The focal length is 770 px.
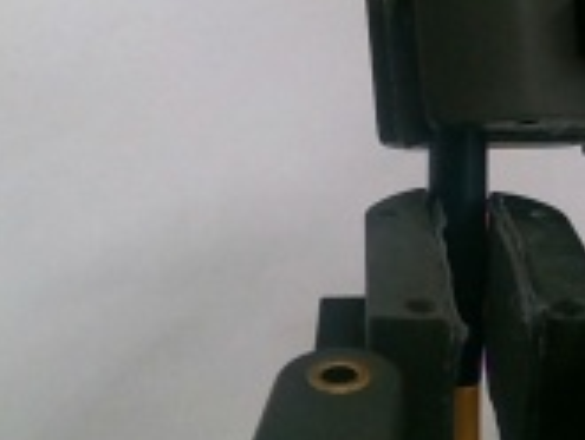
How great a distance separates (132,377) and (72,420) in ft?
0.068

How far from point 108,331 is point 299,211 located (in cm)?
9.6

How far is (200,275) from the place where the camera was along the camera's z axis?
25.7 centimetres

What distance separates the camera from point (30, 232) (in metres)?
0.257

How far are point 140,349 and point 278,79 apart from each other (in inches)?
7.41

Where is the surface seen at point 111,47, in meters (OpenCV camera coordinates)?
(-0.081, -0.078, 0.366)

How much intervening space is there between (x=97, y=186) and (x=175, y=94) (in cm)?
7.9

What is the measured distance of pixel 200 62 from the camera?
1.232 ft

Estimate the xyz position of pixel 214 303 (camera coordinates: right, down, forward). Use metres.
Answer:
(-0.024, 0.027, 0.248)

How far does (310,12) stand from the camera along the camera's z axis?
450 millimetres

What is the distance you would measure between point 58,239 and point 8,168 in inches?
1.61

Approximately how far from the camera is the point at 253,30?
418 mm

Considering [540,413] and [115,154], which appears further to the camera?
[115,154]

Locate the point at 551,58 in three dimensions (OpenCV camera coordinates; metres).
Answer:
(0.031, -0.019, 0.090)

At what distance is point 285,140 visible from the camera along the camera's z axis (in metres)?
0.337

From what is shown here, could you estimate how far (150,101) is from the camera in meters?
0.337

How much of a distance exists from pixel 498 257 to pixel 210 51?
1.025 ft

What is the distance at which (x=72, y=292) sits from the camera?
0.784 feet

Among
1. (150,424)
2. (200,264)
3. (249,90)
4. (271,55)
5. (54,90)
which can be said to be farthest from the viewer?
(271,55)

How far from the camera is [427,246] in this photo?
3.59 inches

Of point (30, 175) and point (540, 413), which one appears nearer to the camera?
point (540, 413)

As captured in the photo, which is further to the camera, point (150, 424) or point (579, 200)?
point (579, 200)

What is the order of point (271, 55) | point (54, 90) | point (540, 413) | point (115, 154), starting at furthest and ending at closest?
1. point (271, 55)
2. point (54, 90)
3. point (115, 154)
4. point (540, 413)
